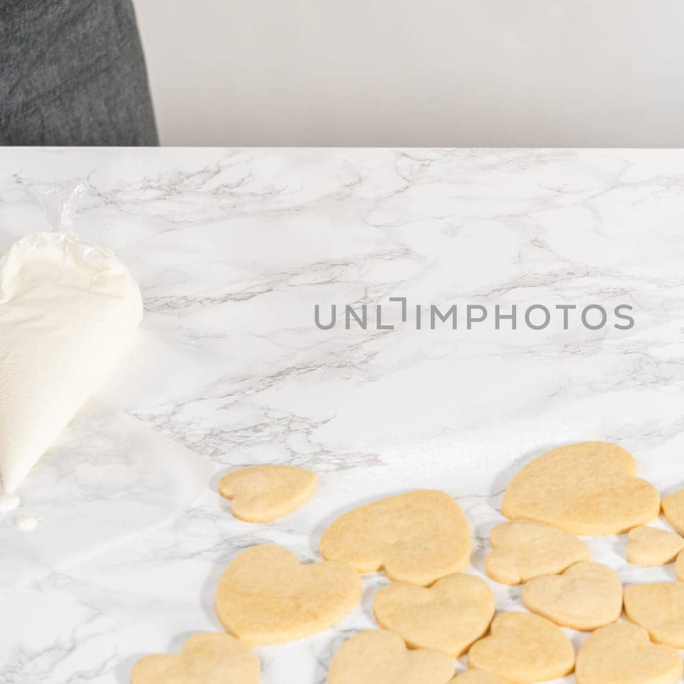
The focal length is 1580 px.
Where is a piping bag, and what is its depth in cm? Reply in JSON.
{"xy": [50, 334], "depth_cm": 94.4}
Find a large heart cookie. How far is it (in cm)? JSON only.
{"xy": [583, 491], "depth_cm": 87.4}
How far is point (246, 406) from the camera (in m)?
0.953
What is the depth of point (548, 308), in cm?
104.6
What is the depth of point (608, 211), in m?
1.152
